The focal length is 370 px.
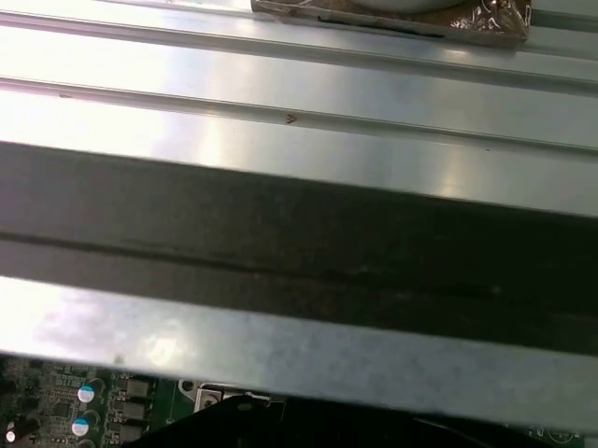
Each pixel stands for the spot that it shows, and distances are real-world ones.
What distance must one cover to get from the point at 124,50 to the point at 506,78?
22.5 cm

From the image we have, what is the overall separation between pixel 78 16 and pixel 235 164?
0.127 m

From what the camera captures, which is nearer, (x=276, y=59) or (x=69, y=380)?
(x=69, y=380)

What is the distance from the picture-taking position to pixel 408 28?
0.212m

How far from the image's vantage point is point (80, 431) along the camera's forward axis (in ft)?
0.544

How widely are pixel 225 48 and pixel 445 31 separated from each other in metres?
0.127

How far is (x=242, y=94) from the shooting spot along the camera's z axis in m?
0.215

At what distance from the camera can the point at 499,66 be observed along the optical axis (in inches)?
8.44

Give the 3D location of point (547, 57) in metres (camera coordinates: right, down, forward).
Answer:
(0.147, -0.100, 0.215)

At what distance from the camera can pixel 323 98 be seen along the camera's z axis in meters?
0.214

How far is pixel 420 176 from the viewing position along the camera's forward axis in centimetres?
21.2

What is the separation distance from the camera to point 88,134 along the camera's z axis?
21.4cm

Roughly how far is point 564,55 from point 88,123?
28.2cm

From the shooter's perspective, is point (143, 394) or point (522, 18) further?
point (522, 18)

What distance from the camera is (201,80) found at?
21.5 cm

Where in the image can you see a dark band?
[299,253]

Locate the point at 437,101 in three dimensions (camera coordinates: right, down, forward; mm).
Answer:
(82, -74, 214)
